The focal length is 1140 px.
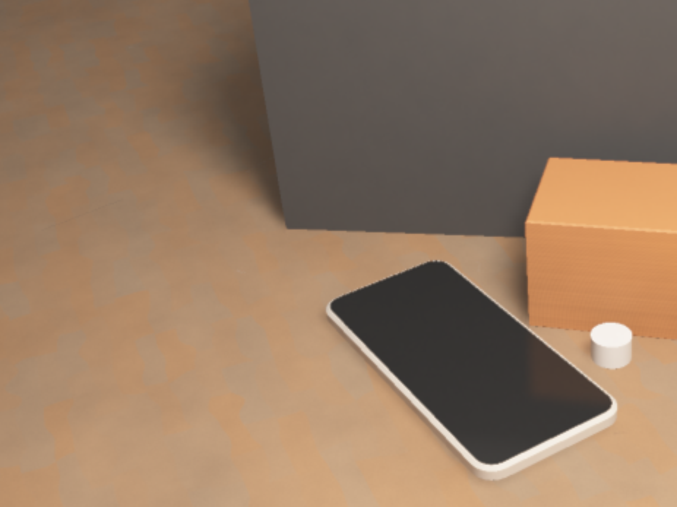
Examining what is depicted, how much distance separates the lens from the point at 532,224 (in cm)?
52.4

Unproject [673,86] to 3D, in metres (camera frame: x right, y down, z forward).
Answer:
(0.165, -0.082, 0.556)

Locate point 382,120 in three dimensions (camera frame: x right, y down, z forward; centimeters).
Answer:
(2.3, -7.1, 60.8)

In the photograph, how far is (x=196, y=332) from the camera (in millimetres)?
586

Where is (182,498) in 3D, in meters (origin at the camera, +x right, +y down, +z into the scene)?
(-0.065, 0.103, 0.486)

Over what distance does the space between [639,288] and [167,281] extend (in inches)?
10.05

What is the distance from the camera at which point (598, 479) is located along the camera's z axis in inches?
18.31

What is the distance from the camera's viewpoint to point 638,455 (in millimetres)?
474

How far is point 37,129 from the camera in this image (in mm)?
821

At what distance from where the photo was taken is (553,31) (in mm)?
556

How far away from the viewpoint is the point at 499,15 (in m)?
0.558

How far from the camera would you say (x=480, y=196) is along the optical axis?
0.618 m

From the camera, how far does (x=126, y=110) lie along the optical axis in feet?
2.727
